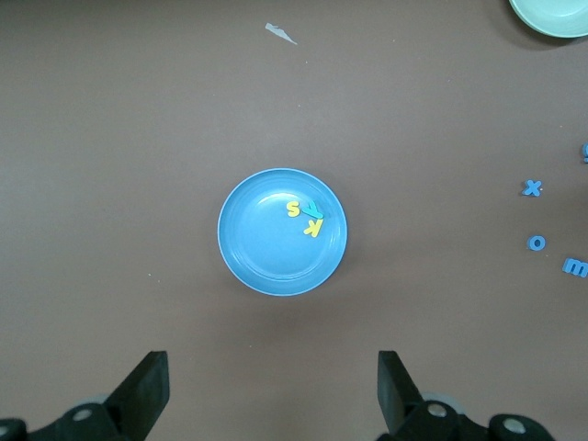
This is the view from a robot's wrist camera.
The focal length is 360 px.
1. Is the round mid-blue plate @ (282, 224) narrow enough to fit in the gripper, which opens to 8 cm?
No.
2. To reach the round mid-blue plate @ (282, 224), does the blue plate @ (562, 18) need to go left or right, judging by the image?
Left.
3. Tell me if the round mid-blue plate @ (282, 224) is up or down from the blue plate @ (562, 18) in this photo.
Down.
